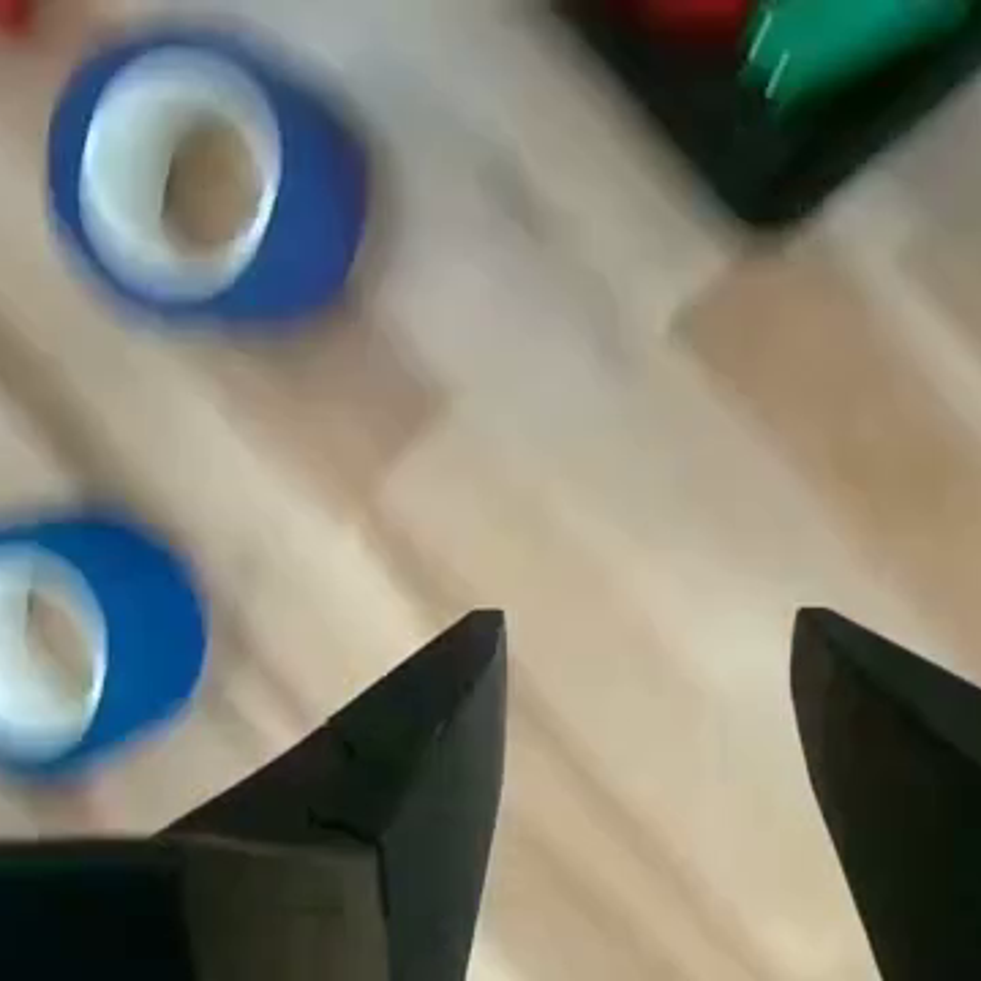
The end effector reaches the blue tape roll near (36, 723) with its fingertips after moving 14 cm to the left, 7 cm down and 8 cm forward.
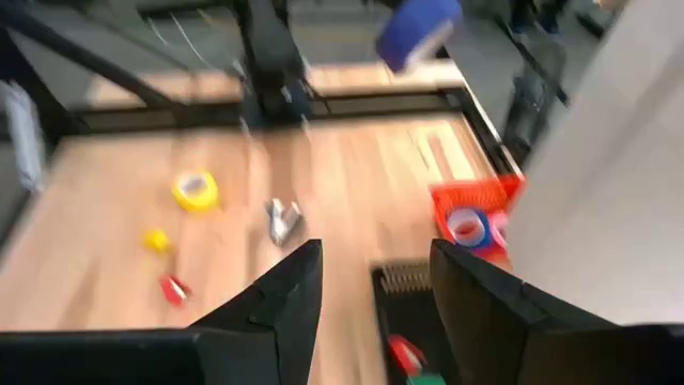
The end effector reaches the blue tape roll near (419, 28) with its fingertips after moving 4 cm to the right, 8 cm up and 18 cm forward.
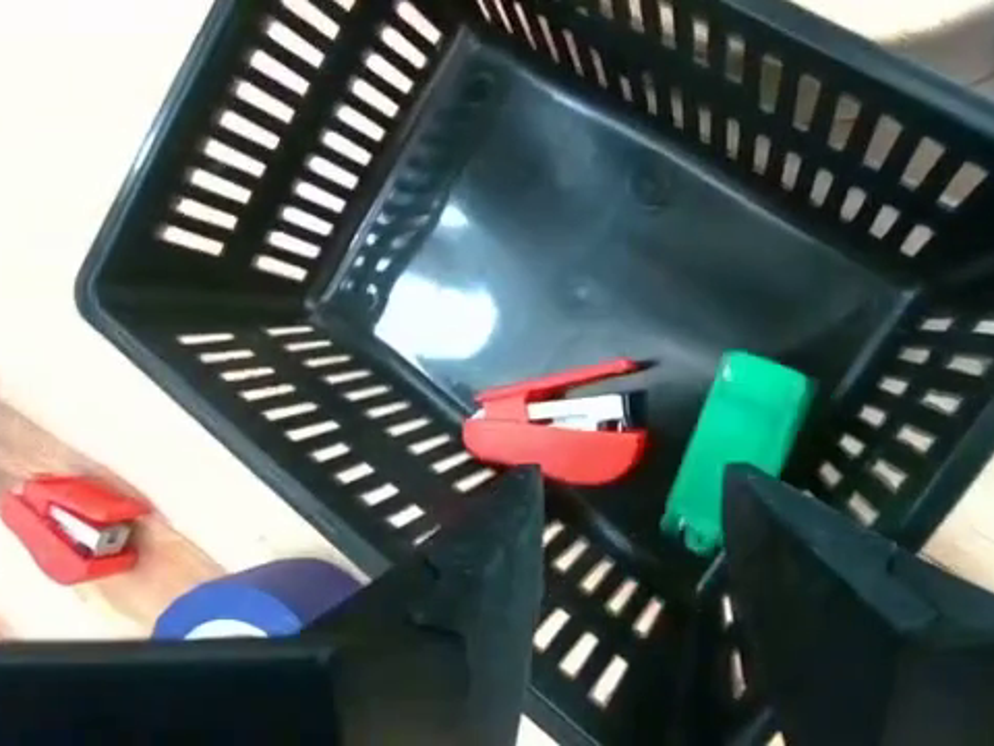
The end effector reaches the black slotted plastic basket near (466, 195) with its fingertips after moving 4 cm to the left, 4 cm up and 7 cm forward.
